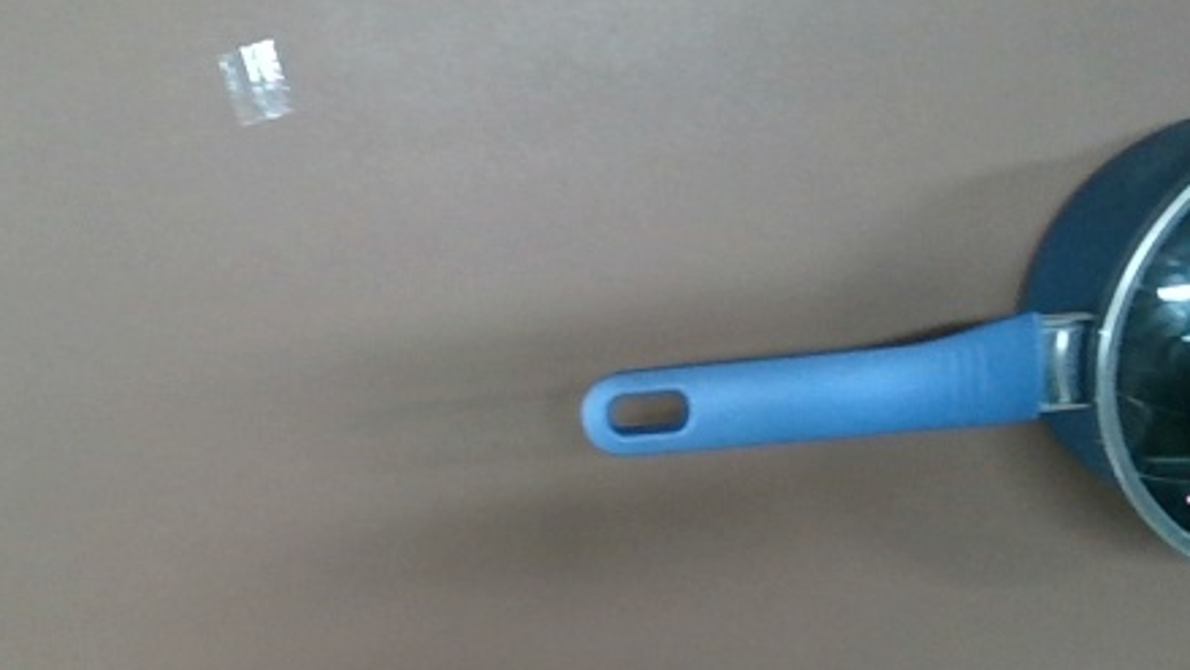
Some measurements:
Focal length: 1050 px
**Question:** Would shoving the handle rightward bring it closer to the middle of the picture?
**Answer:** No.

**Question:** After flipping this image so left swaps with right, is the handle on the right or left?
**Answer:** Left.

